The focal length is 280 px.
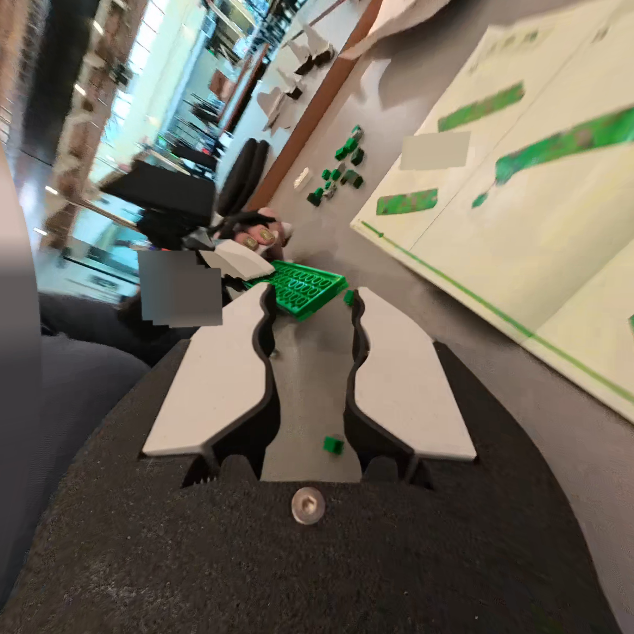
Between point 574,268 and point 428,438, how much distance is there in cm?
10.6

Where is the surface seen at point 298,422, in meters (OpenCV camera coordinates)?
(-0.015, 0.085, 0.234)

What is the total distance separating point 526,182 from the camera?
0.139 metres

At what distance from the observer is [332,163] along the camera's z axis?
1.224 feet

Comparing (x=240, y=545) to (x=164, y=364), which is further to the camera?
(x=164, y=364)

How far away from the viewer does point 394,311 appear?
0.108m

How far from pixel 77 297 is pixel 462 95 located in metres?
0.462

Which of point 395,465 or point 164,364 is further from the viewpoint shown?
point 164,364

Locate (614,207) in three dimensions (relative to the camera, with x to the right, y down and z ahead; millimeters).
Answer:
(114, -42, 110)

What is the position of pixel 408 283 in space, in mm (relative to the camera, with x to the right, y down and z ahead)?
(63, -23, 195)

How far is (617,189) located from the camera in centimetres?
11.0

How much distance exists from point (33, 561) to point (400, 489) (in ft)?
0.205

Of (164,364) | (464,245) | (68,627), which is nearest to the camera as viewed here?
(68,627)

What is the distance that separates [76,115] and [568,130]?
20.901 ft

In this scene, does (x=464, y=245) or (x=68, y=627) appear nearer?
(x=68, y=627)

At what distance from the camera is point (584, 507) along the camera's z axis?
99mm

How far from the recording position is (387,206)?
24.3 cm

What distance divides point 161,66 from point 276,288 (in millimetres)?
6685

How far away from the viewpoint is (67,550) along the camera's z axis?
0.156 ft

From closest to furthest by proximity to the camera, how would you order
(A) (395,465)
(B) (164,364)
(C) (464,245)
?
1. (A) (395,465)
2. (B) (164,364)
3. (C) (464,245)

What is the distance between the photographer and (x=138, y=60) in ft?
14.796

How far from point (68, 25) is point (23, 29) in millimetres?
529

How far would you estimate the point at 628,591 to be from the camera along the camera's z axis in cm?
8.6
